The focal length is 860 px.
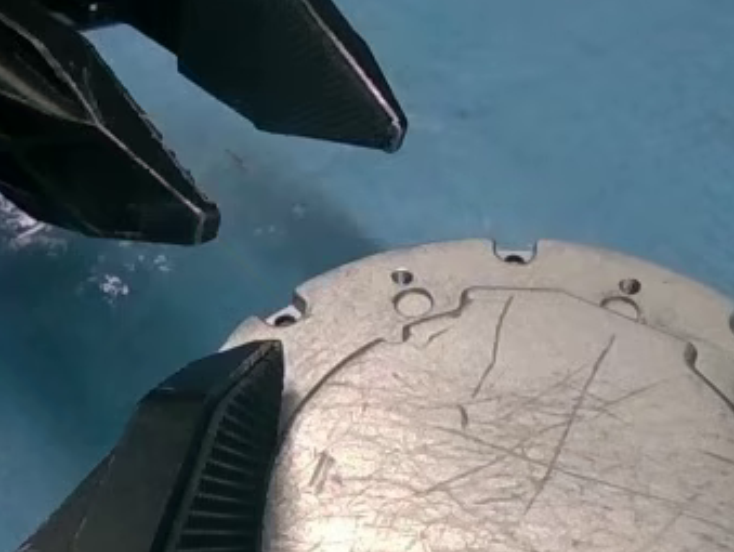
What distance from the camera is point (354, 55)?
13.7cm

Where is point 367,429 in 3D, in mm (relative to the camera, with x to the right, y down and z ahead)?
(0, 17, 97)

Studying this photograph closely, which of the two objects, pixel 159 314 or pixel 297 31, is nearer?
pixel 297 31

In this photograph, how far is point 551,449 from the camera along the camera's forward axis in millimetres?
91

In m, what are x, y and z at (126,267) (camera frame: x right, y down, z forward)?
(-0.052, -0.002, 0.190)

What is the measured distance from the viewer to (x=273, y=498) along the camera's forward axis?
92 millimetres

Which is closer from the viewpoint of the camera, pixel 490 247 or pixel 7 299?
pixel 490 247

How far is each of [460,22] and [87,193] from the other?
0.536 feet

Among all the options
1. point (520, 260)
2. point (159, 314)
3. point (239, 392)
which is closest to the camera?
point (239, 392)

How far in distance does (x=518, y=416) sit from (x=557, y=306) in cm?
1.9

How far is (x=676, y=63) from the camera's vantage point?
0.708ft

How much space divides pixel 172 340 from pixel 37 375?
27 millimetres

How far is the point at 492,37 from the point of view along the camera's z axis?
0.236 m

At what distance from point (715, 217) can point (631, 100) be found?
0.045 meters

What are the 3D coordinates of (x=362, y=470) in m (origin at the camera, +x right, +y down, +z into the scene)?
(0.000, 0.021, 0.092)

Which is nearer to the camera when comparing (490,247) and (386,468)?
(386,468)

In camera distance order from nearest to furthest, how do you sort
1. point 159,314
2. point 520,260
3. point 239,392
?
point 239,392 → point 520,260 → point 159,314

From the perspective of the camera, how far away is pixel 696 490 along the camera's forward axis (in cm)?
8.6

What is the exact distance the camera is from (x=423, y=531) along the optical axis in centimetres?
8.6

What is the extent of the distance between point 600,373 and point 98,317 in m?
0.117

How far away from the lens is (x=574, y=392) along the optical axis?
9.7cm

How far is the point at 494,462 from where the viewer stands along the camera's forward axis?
0.298 ft
